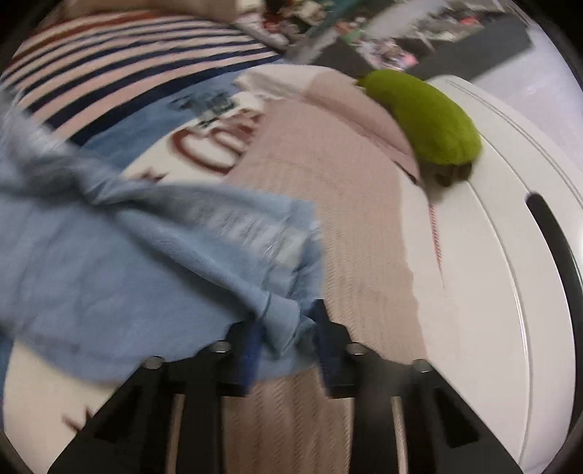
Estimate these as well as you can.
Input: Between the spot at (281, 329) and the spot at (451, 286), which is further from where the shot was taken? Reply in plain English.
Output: the spot at (451, 286)
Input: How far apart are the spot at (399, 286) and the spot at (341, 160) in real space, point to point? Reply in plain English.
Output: About 18.7 cm.
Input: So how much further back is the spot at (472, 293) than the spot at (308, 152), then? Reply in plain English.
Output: About 4.7 cm further away.
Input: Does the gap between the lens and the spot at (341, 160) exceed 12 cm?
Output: Yes
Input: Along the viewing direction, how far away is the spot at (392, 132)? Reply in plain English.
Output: Roughly 40.7 cm from the viewpoint.
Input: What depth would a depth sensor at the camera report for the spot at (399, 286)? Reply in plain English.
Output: Maybe 23.8 cm.
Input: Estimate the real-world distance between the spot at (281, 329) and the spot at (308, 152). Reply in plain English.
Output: About 23.1 cm.
